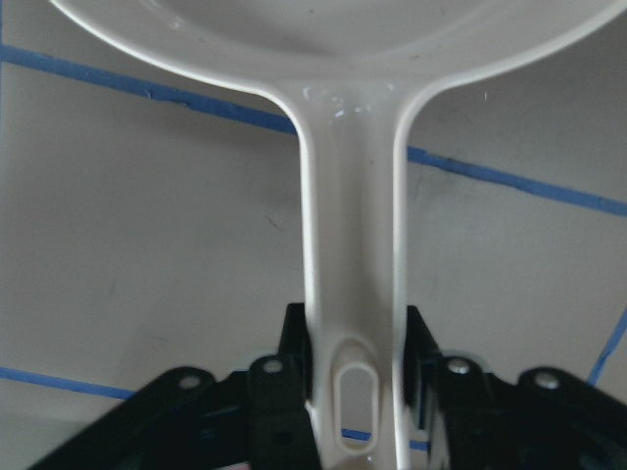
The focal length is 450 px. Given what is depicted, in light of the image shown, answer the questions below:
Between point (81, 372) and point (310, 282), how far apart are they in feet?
0.904

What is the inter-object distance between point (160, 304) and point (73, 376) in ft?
0.306

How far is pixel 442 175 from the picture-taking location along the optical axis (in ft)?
0.952

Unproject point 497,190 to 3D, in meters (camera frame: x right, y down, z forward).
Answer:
(0.117, -0.028, 0.296)

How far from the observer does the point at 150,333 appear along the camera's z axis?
0.326m

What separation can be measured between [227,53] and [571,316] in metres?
0.308

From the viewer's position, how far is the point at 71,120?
0.863 feet

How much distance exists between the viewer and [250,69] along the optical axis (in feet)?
0.486

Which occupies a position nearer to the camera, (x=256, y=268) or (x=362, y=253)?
(x=362, y=253)

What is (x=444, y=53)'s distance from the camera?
0.151 metres

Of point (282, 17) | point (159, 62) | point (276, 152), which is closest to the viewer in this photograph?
point (159, 62)

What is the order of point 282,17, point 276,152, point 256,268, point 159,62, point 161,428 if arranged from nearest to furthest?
point 161,428 < point 159,62 < point 282,17 < point 276,152 < point 256,268

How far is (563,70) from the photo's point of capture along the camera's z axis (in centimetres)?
26.7

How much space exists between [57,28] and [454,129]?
232 millimetres

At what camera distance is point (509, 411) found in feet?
0.348

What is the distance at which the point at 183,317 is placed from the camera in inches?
12.66

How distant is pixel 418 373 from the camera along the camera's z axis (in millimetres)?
121

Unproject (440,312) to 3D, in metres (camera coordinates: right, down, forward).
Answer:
(0.088, 0.057, 0.327)

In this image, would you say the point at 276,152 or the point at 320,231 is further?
the point at 276,152

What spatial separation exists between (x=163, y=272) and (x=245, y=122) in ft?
0.387

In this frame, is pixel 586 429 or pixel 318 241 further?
pixel 318 241

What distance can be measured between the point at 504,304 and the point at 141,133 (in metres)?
0.270

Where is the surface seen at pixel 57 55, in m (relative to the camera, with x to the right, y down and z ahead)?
(-0.144, -0.099, 0.250)
